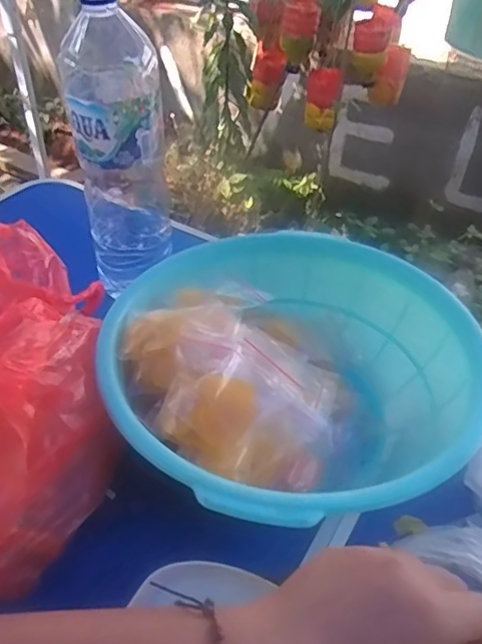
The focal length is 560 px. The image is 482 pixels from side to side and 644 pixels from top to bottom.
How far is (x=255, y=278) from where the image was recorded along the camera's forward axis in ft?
1.887

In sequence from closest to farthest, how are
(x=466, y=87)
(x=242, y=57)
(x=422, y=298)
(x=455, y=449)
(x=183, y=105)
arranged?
(x=455, y=449), (x=422, y=298), (x=242, y=57), (x=466, y=87), (x=183, y=105)

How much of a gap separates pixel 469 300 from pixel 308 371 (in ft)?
3.897

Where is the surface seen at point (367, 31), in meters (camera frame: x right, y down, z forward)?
(0.276, -0.634, 1.256)

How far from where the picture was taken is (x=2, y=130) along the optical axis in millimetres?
2415

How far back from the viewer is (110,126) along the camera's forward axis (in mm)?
485

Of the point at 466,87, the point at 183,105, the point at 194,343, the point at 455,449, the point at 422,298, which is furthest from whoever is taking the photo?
the point at 183,105

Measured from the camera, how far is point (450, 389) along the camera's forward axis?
461 millimetres

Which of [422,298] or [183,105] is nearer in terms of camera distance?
[422,298]

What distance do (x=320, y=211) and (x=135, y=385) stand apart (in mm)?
1631

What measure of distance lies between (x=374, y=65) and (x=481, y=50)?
0.765 ft

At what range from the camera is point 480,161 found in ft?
5.357

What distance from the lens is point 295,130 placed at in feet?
6.112

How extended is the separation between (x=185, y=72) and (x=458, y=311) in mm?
1716

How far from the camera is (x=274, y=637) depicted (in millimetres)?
252

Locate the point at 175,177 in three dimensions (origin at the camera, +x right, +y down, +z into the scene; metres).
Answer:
(-0.244, -0.540, 2.100)

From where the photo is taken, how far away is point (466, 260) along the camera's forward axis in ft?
5.301

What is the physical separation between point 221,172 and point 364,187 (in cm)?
61.9

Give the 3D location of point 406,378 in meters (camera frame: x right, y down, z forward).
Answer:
(0.153, 0.053, 0.520)

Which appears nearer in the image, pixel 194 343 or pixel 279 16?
pixel 194 343

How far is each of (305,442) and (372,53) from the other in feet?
3.665

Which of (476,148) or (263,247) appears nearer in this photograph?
(263,247)

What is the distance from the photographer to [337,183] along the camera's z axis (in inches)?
74.81
